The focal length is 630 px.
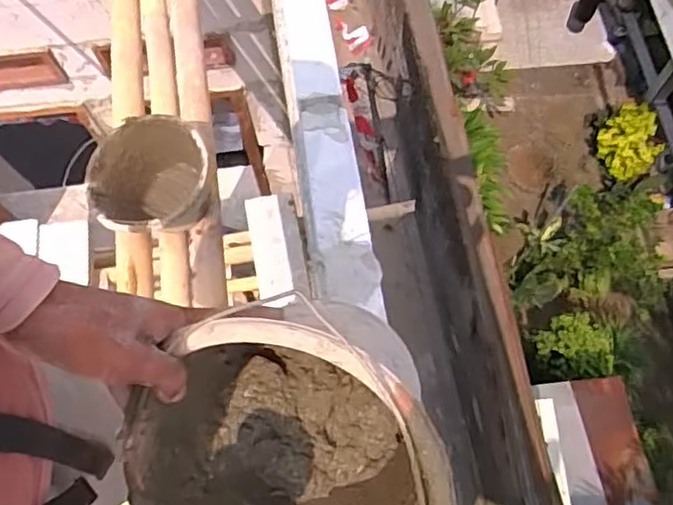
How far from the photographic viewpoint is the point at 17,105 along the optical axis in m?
2.371

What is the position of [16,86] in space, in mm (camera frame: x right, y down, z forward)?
(-1166, -604, 2277)

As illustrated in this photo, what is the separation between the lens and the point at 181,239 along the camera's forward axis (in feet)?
4.338

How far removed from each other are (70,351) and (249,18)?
1914 millimetres

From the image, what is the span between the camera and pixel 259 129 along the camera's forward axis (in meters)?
2.710

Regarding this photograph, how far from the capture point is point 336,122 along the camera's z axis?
38.24 inches

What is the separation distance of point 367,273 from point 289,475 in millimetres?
351

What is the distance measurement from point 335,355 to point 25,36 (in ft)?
6.940

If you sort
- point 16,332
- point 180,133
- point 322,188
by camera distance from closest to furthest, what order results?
point 16,332
point 322,188
point 180,133

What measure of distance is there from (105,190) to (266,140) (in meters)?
1.552

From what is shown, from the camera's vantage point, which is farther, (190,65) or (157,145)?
(190,65)

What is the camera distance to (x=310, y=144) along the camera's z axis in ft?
3.141

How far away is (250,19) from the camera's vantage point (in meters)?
2.097

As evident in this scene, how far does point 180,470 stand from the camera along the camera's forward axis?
0.499 m

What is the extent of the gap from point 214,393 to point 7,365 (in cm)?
16.0

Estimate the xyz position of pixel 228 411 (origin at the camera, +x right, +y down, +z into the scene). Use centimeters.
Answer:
(-9.3, 13.7, 54.2)

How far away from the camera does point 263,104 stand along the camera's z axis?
2541 mm

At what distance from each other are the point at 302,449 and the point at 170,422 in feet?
0.412

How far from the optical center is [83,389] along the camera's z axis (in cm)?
55.1

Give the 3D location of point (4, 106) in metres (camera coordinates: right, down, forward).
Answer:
(-1.256, -0.550, 2.364)

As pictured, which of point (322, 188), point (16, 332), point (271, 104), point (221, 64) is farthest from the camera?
point (271, 104)

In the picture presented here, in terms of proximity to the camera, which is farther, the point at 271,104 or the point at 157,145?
the point at 271,104

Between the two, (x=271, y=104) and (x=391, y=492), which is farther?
(x=271, y=104)
